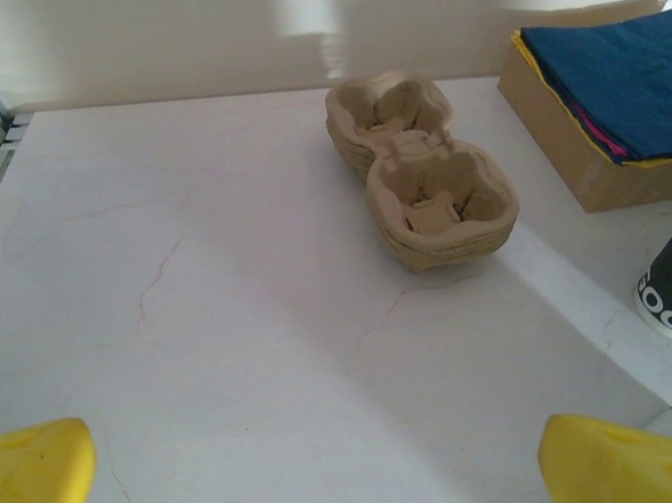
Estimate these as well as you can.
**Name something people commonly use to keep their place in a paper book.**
A bookmark

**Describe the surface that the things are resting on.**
They are on a whitish surface with thin reddish, marble-like veins.

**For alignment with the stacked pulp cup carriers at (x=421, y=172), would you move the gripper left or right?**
Confirmed: right.

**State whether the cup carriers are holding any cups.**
No, the cup carriers are empty.

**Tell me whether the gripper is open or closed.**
The gripper is open, with its two yellow fingers wide apart.

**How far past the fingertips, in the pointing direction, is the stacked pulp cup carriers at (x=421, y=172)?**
306 millimetres from the fingertips.

